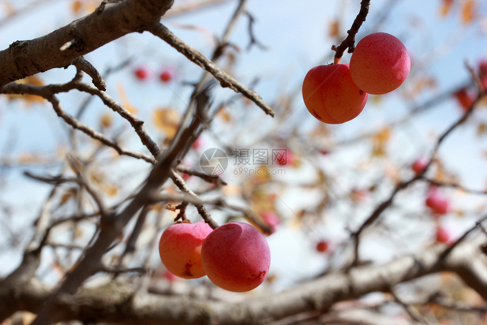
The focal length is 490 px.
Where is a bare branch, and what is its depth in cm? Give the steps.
Pixel: (208, 66)
Edge pixels: (152, 25), (274, 114)
Size in pixels = sqrt((274 - 152)^2 + (114 - 25)^2) = 151 px
Actual size ≈ 7.8 cm
Distance from the camera = focal length * actual size / size in pixels = 490 * 7.8 / 151 = 25.3 cm
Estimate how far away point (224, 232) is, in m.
0.287
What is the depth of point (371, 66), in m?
0.274
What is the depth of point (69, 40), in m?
0.248
